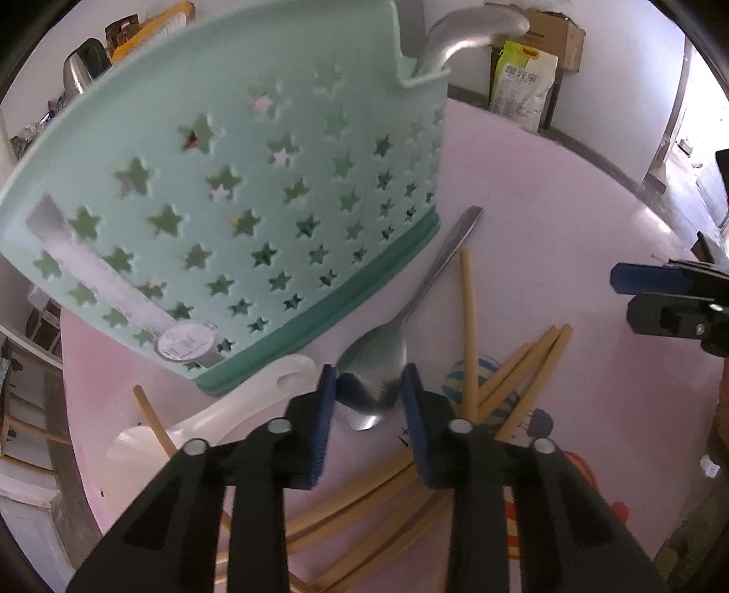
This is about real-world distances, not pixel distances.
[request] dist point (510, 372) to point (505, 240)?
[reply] Approx. 94 millimetres.
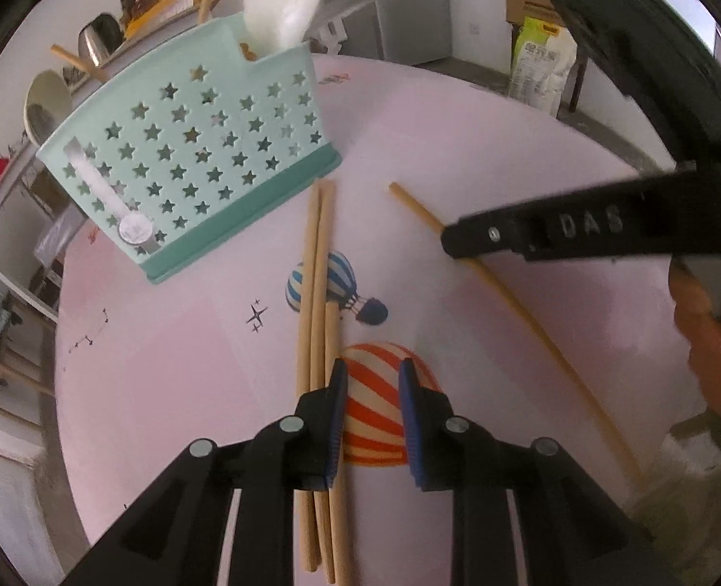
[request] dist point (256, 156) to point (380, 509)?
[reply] Approx. 221 millimetres.
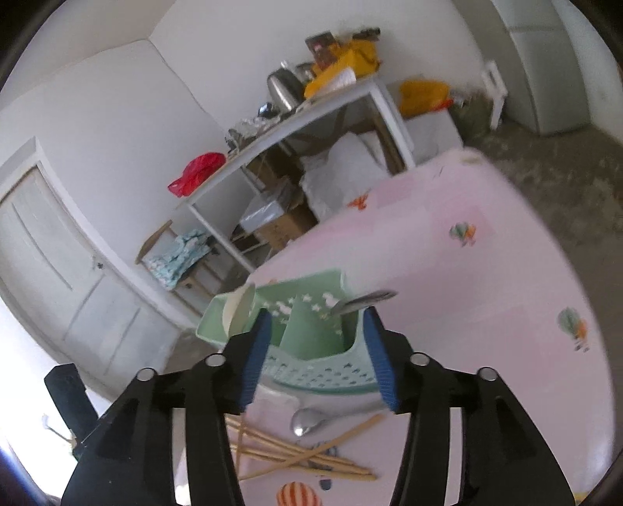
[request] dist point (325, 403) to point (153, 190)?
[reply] Approx. 1850 millimetres.
